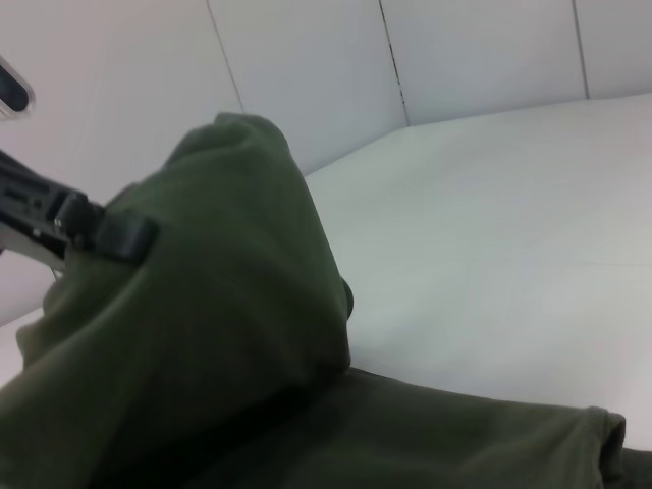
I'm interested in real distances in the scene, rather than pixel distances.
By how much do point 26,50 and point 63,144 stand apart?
4.92 inches

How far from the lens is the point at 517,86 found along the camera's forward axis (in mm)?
1065

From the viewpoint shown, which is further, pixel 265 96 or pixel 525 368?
pixel 265 96

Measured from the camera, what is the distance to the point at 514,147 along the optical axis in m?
0.86

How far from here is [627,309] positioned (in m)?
0.40

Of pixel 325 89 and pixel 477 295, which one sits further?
pixel 325 89

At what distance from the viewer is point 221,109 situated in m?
1.00

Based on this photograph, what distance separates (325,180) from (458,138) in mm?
233

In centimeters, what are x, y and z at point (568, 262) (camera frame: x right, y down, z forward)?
(18.5, 1.2, 48.4)

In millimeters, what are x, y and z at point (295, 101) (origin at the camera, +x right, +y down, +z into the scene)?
(-64, -259, 1099)

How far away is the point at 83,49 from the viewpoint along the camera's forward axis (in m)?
0.85

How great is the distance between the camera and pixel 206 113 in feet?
3.23

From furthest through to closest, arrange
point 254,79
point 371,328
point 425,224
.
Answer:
point 254,79
point 425,224
point 371,328

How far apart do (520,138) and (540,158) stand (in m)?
0.13

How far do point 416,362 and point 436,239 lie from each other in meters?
0.23

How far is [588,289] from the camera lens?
0.43 m

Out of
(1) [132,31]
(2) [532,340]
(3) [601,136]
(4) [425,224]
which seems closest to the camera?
(2) [532,340]

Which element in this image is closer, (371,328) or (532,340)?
(532,340)

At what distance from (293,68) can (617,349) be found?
855mm

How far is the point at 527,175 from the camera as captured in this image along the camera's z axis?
72.9 centimetres

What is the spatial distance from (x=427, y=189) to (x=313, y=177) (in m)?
0.33

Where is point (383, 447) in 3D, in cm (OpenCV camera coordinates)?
(2.7, 10.4, 32.0)

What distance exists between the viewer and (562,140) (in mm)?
827
